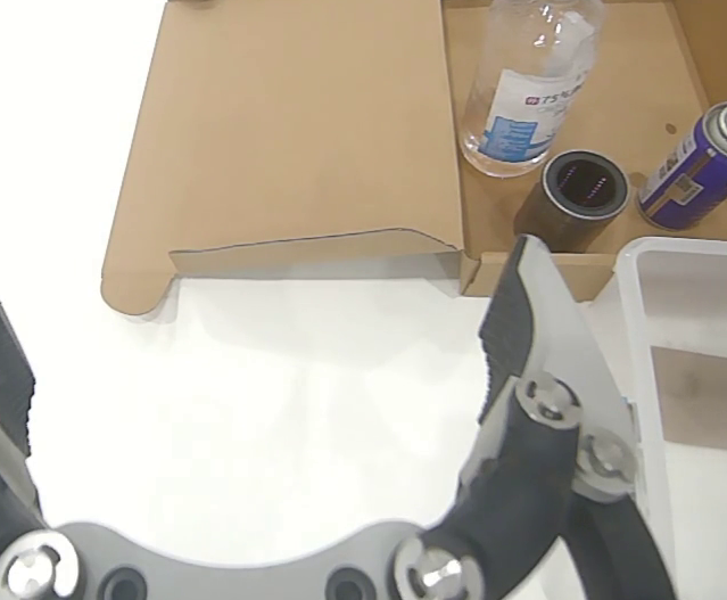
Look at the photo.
Question: Distance of point column 74, row 305 from camera < 65 cm?
Answer: yes

Question: Can you see whether point column 622, row 559 or point column 721, row 583 is farther from the camera?
Answer: point column 721, row 583

Question: How far does point column 721, row 476 lie from the point of view of this shot? Use cm. Roughly is fine. Number only.
Answer: 38

Question: Report the point-to-point distance between point column 622, row 559 and point column 288, row 419. Use cm. Roughly is fine. Number only.
Answer: 31

Question: Point column 550, row 141 closer than 20 cm to the lens?
Answer: no

